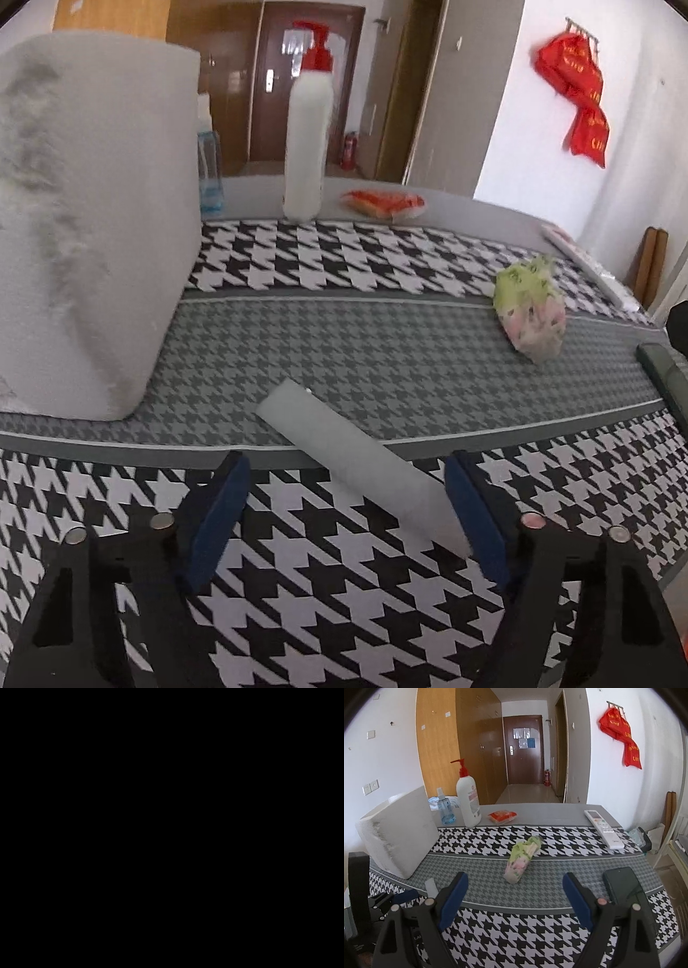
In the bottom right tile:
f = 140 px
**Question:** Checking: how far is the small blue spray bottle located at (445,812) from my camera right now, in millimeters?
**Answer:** ~401 millimeters.

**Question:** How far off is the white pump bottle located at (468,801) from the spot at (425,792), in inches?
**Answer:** ~4.8 inches.

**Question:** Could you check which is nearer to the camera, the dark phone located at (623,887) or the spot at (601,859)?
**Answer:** The dark phone located at (623,887).

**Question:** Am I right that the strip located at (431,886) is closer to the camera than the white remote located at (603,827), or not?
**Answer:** Yes.

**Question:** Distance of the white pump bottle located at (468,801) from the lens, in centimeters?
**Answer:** ~34.6 centimeters.

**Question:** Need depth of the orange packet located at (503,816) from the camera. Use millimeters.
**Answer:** ~376 millimeters.

